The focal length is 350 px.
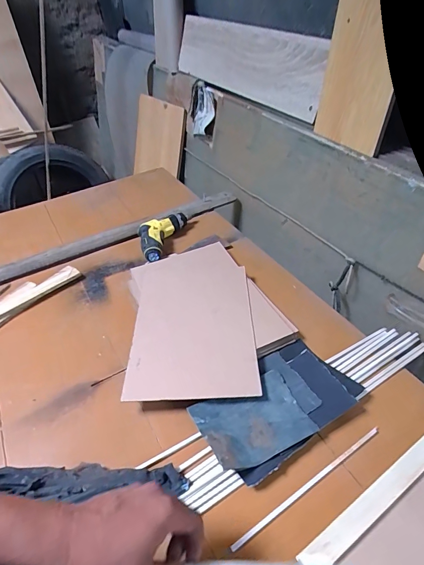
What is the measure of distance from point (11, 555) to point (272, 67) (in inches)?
37.21

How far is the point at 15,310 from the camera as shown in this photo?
0.70m

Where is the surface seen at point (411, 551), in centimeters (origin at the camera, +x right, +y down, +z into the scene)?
(22.7, 30.6, 39.8)

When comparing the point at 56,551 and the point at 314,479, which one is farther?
the point at 314,479

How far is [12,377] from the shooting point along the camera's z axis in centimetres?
59.7

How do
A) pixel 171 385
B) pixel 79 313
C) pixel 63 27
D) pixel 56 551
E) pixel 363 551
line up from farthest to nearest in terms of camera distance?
pixel 63 27
pixel 79 313
pixel 171 385
pixel 363 551
pixel 56 551

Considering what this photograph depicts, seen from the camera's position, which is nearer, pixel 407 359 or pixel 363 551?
pixel 363 551

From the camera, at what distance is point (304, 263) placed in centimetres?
84.9

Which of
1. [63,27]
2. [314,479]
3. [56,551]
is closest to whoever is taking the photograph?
[56,551]

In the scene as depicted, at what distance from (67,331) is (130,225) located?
332 millimetres

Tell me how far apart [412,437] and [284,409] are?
177mm

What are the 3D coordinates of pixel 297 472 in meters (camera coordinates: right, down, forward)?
(0.114, 0.253, 0.467)

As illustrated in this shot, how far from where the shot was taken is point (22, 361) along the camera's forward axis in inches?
24.54

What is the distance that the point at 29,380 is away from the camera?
59.4 centimetres

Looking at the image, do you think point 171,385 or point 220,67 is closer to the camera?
point 171,385

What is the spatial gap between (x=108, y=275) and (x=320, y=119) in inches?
21.87

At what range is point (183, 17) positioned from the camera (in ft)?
3.63

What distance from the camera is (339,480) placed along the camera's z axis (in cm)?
45.6

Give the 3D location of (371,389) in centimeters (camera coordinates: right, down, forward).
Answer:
(25.2, 16.8, 55.2)

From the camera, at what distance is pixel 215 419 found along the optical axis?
1.672ft

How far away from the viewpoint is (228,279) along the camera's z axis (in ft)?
2.32

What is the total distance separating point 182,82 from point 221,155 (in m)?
0.31

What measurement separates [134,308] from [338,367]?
1.261 ft
